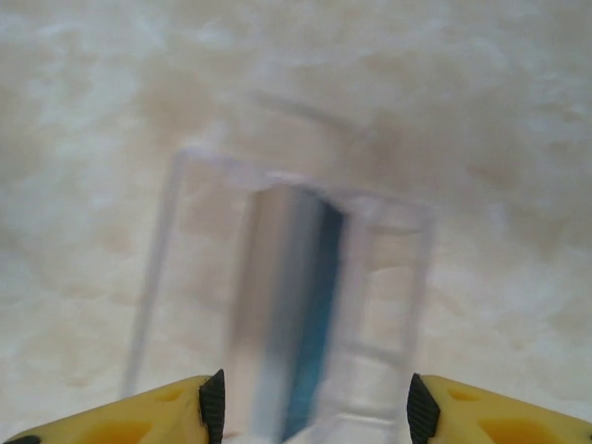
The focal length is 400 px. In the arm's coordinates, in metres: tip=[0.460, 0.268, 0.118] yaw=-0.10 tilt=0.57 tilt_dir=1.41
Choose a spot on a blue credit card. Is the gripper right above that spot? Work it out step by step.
Blue credit card: at (316, 321)
Going straight down, the gripper lands at: (306, 341)
Offset right in the picture: about 0.005 m
Offset up in the picture: about 0.011 m
Picture right, in the arm's axes = (cos(yaw), sin(yaw)) = (cos(-0.10), sin(-0.10)) = (0.995, -0.100)
Picture up, in the arm's axes = (-sin(yaw), cos(yaw)) = (0.100, 0.995)
Move = offset right * picture right + offset up * picture up = 0.005 * (0.995, -0.100) + 0.011 * (0.100, 0.995) = (0.006, 0.010) m
New position = tip + move = (0.460, 0.268) + (0.006, 0.010) = (0.466, 0.278) m
Length of the move = sqrt(0.006^2 + 0.010^2) = 0.012 m
Lined up (within 0.02 m)? 0.012 < 0.02, so yes
